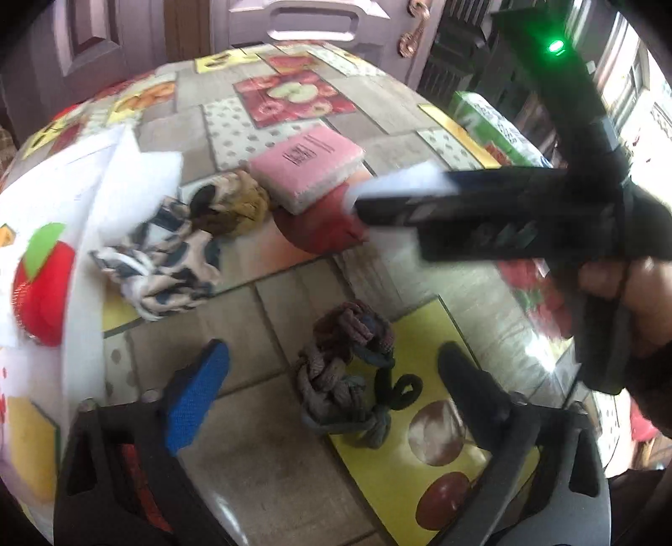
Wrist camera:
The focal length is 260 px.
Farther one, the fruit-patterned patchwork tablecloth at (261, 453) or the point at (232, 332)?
point at (232, 332)
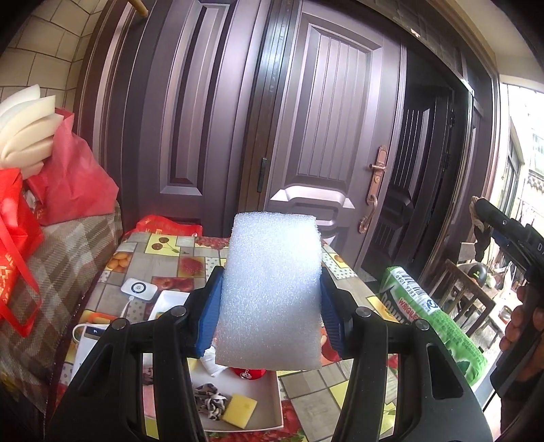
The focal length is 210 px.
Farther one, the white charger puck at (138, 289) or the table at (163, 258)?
table
